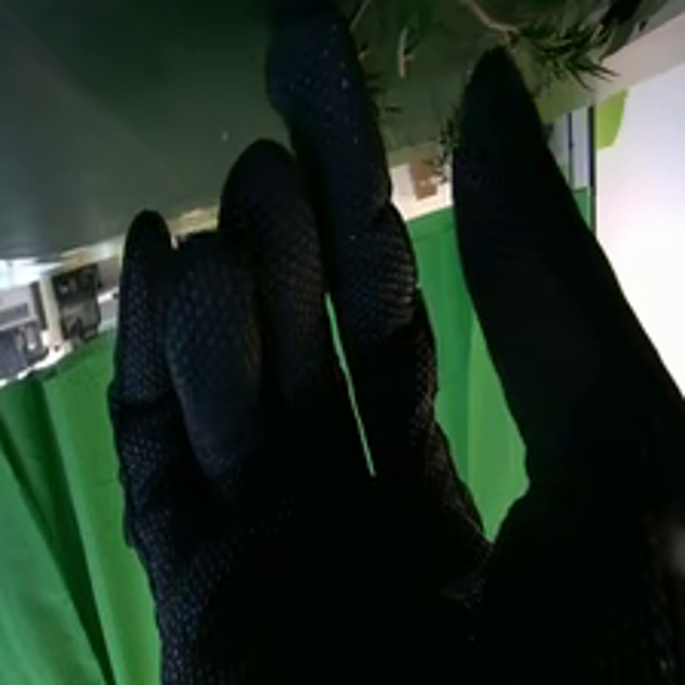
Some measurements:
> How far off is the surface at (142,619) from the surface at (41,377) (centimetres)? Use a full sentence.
A straight line from the surface at (41,377) to the surface at (142,619) would be 43.5 cm long.
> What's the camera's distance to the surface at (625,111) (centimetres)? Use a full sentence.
The surface at (625,111) sits 261.3 cm from the camera.
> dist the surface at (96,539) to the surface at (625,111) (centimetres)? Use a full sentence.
The vector from the surface at (96,539) to the surface at (625,111) has a length of 350.6 cm.
